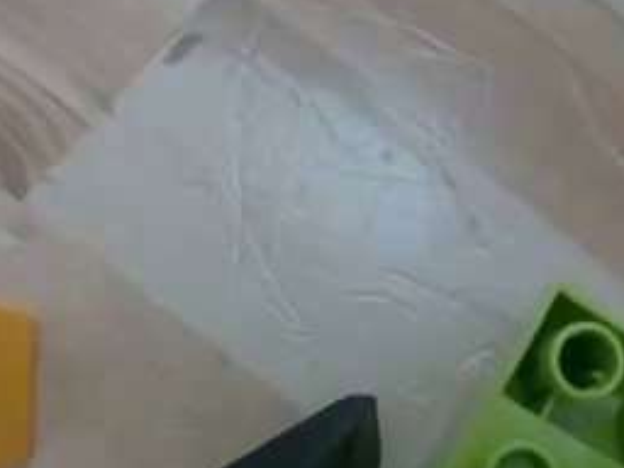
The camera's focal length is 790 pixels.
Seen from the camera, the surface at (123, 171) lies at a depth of 120 mm.
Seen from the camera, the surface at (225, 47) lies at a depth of 123 mm.
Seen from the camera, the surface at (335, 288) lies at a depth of 115 mm.
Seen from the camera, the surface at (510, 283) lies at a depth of 114 mm.
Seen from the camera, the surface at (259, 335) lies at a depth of 115 mm.
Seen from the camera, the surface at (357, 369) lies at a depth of 113 mm.
